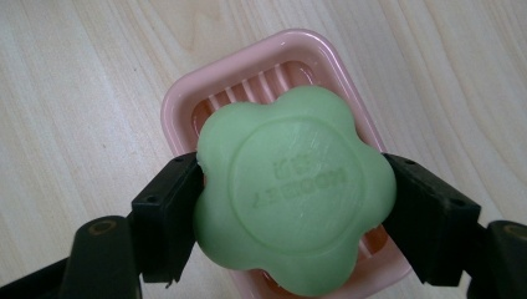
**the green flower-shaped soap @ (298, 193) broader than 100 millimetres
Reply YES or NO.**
NO

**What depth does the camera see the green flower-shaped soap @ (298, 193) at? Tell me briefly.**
Estimated at 71 millimetres.

